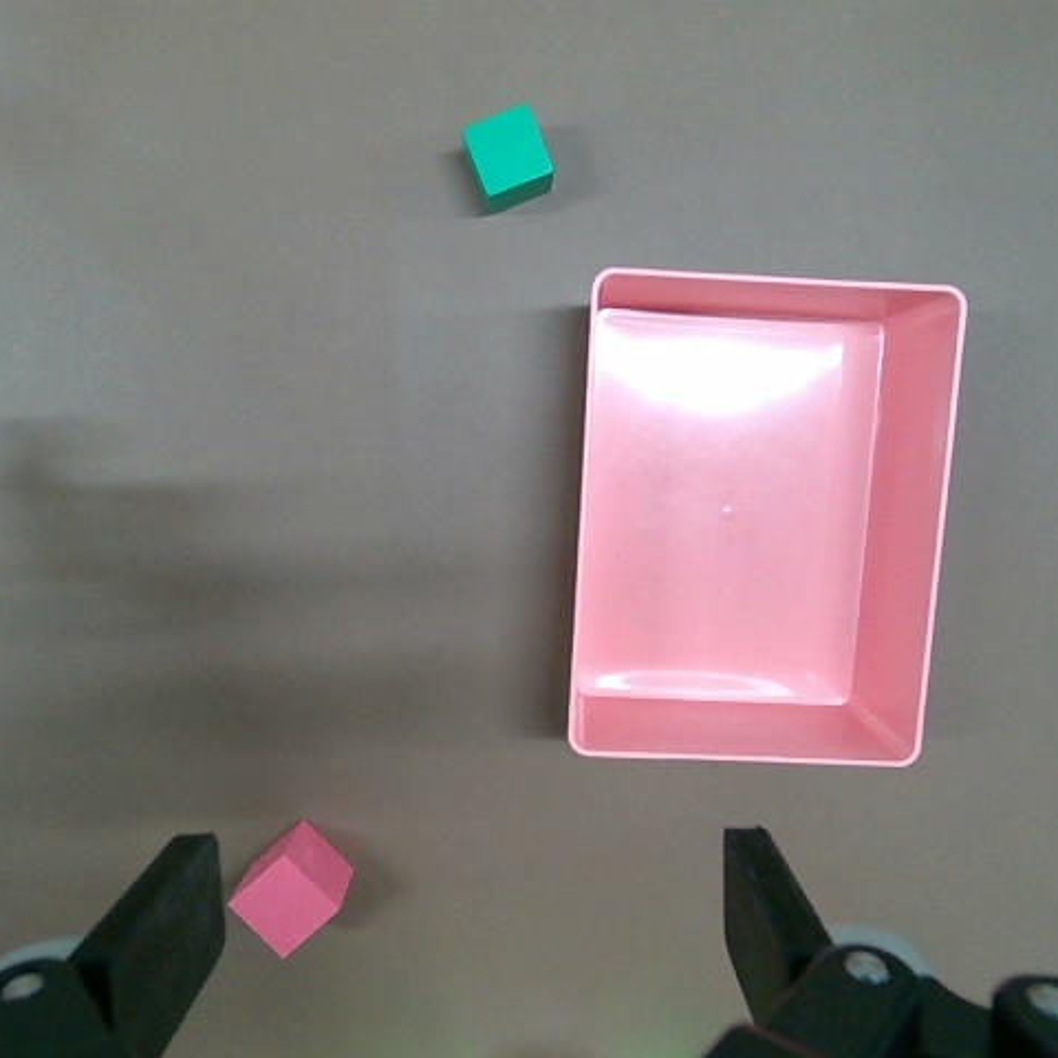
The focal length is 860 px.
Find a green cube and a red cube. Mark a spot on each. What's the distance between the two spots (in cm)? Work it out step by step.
Green cube: at (505, 157), depth ≈ 57.5 cm
Red cube: at (289, 891), depth ≈ 62.4 cm
Offset across the image ≈ 54.2 cm
Depth offset = 62.4 - 57.5 = 4.9 cm
Distance = √(offset across the image² + depth offset²) = √(54.2² + 4.9²) = 54.4 cm
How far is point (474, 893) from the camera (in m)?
0.69
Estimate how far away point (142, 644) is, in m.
0.67
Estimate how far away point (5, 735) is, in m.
0.67
